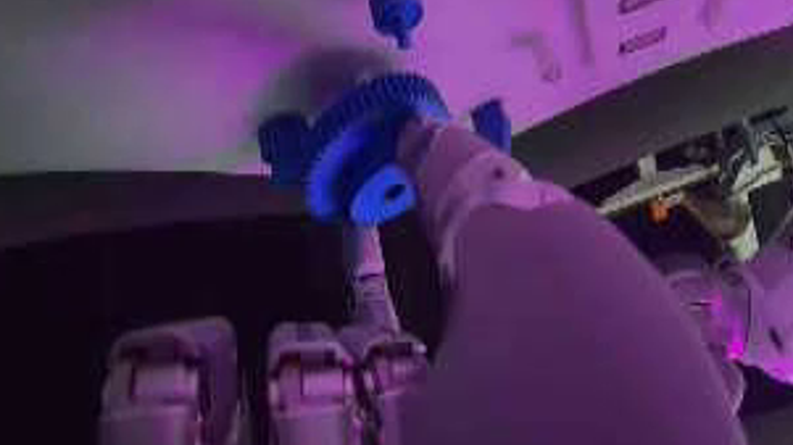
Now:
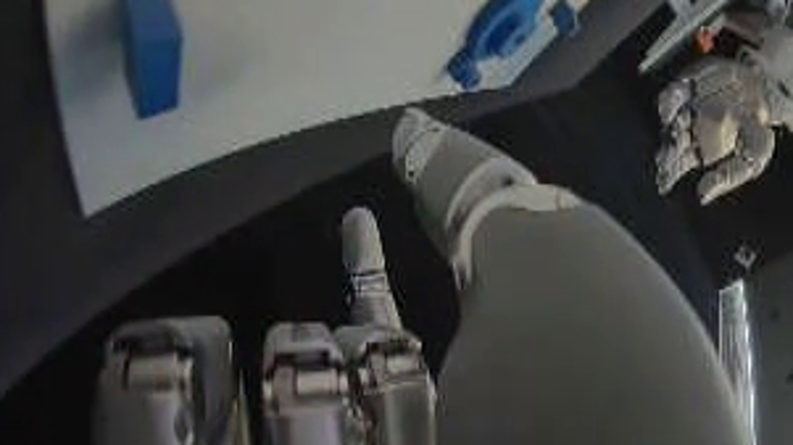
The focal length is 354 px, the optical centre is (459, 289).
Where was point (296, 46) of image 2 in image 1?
out of view
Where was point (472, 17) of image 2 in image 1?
[288, 66]
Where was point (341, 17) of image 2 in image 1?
out of view
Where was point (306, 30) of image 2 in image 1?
out of view
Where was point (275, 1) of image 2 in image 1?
out of view
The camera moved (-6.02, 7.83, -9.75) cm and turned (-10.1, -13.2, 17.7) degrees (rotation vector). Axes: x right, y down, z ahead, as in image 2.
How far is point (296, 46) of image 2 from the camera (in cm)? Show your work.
Same point in image 1: out of view, so can't triangulate
Depth ≈ 12.3 cm
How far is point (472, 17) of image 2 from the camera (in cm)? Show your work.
Same point in image 1: (288, 66)
Lens distortion: too large to triangulate
Depth ≈ 20.1 cm
